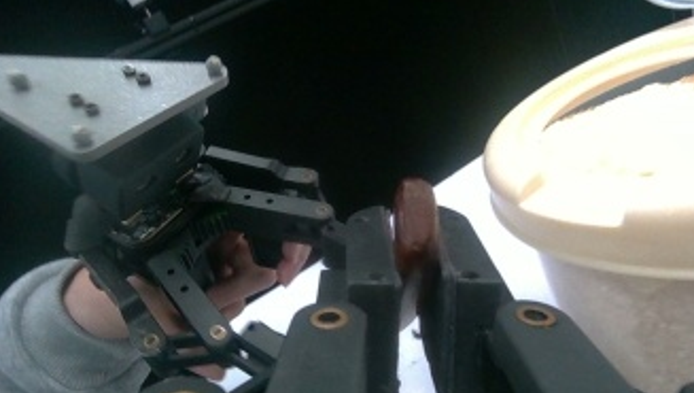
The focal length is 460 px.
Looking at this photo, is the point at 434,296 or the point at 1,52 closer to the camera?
the point at 434,296

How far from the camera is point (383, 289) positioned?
77mm

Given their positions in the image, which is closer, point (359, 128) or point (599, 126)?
point (599, 126)

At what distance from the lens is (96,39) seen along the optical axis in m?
1.021

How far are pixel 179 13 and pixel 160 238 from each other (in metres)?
1.020

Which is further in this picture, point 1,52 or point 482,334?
point 1,52

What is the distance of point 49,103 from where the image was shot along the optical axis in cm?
16.3

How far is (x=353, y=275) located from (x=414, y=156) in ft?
4.247

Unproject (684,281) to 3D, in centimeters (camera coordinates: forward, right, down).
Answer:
(13.7, 10.4, 2.6)

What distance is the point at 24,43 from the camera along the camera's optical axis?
3.204 feet

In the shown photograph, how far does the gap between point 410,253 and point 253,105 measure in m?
1.136

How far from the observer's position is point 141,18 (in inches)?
41.08

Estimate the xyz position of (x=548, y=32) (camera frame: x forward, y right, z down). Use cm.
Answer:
(140.6, 61.6, -49.8)

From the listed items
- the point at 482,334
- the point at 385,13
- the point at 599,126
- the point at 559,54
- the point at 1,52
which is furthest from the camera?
the point at 559,54

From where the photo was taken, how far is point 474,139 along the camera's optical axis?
1.415 meters

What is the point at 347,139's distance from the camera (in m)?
1.277

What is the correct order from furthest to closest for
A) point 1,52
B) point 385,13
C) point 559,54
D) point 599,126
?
point 559,54
point 385,13
point 1,52
point 599,126

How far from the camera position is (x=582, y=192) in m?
0.152

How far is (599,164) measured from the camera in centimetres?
17.3

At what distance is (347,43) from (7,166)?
0.818 metres

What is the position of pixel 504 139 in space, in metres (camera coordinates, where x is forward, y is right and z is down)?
(0.218, 0.075, -0.027)

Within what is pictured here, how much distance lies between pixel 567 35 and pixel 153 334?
1.438 metres

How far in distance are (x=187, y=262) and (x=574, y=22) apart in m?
1.380
